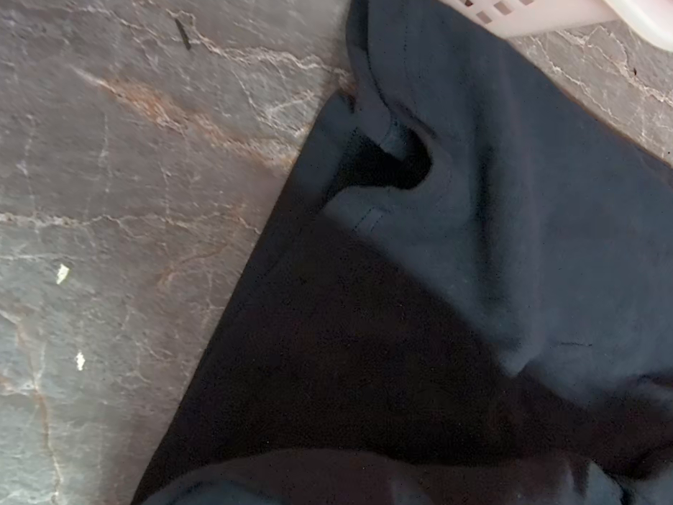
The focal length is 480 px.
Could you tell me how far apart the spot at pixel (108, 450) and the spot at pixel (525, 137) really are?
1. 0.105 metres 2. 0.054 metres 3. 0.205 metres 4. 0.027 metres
3

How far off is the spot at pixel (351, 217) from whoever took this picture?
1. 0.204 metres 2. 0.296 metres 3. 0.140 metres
1

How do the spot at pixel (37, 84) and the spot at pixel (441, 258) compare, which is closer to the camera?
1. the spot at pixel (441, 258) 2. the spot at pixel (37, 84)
2

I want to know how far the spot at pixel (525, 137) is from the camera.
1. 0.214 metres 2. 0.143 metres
1

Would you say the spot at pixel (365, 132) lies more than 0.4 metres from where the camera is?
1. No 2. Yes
1

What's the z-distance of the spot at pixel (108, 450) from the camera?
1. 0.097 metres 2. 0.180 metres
2

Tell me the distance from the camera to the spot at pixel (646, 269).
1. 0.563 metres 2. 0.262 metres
2

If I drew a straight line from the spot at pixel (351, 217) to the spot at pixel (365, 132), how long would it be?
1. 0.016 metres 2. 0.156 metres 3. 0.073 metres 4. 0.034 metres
4

